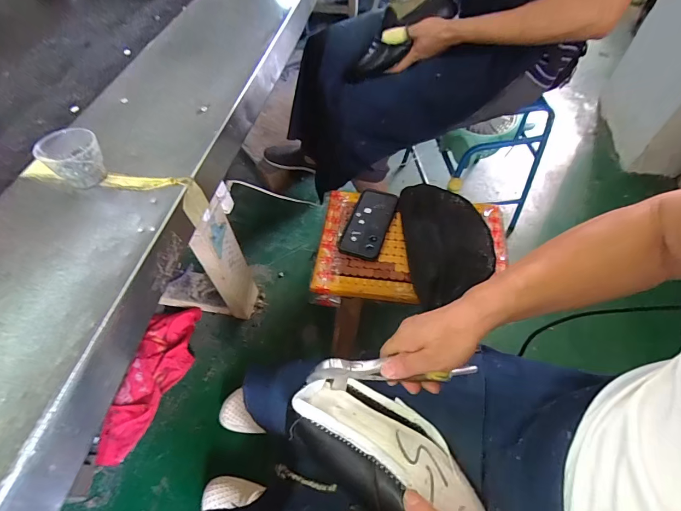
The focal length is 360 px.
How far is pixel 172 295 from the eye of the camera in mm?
1049

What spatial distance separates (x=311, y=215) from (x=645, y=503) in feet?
3.911

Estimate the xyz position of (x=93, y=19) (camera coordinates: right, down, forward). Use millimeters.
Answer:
(-549, -523, 798)

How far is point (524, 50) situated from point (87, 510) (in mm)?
1410

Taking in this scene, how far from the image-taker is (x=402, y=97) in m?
0.837

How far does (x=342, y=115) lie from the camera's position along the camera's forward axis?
2.964 feet

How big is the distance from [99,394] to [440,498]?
1.147ft

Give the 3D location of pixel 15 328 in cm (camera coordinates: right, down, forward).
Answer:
(-31.2, 7.0, 34.4)

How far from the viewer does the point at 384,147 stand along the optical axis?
36.30 inches

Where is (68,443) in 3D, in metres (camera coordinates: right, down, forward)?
(-0.231, 0.160, 0.305)

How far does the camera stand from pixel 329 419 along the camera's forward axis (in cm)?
40.5

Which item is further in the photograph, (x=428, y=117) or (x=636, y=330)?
(x=428, y=117)

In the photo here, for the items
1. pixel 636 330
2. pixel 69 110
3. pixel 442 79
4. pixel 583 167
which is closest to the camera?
pixel 636 330

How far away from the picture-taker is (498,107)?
2.771 ft

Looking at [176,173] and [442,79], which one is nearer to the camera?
[176,173]

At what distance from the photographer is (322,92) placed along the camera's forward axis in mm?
875

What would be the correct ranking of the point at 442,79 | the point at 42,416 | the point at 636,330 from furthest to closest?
the point at 442,79 > the point at 636,330 > the point at 42,416

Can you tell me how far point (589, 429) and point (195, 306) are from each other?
3.322 ft

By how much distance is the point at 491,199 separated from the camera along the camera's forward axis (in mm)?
1477

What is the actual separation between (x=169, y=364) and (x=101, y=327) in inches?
29.28

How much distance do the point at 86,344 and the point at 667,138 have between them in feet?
5.846

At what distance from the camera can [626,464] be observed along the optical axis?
250 millimetres
